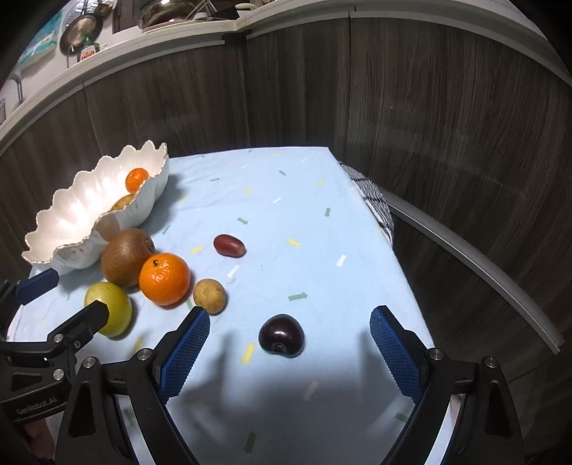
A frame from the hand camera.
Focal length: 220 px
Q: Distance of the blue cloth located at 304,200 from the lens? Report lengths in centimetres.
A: 26.2 cm
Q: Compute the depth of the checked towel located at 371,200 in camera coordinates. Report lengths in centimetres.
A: 26.3 cm
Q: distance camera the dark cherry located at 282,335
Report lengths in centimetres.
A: 12.7 cm
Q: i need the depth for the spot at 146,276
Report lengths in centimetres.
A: 15.2 cm
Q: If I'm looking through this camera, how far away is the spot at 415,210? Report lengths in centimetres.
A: 33.0 cm
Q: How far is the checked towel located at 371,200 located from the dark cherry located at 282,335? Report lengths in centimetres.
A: 20.8 cm
